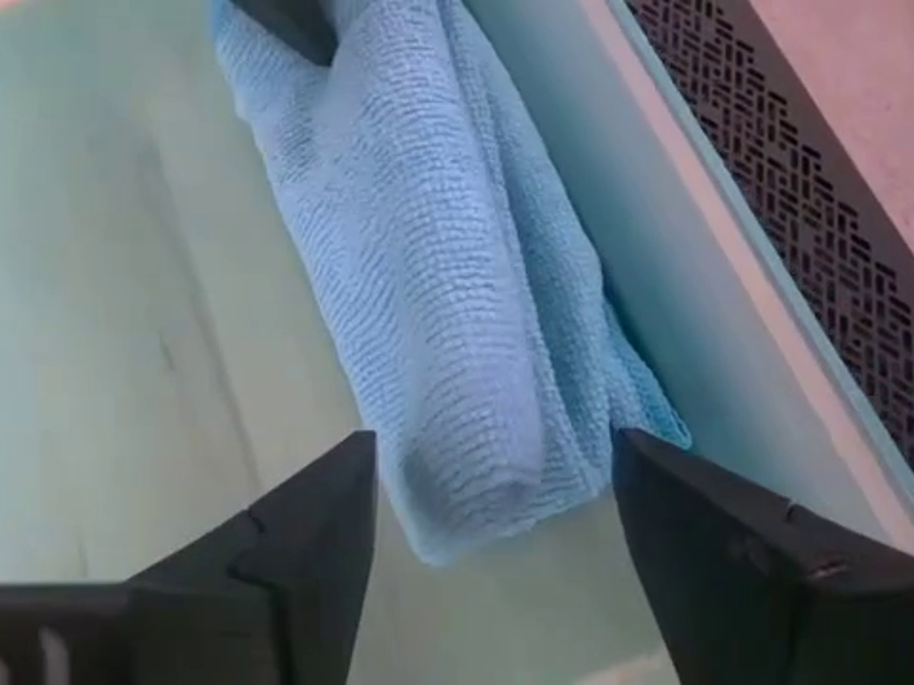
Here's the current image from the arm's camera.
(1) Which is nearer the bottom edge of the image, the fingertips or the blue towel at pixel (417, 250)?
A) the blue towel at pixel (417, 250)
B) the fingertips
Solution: B
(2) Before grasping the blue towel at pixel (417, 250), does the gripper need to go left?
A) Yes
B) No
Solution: A
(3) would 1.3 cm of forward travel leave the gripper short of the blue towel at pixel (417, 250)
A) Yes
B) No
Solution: A
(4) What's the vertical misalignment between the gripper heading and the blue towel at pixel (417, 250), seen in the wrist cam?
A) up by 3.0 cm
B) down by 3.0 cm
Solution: A
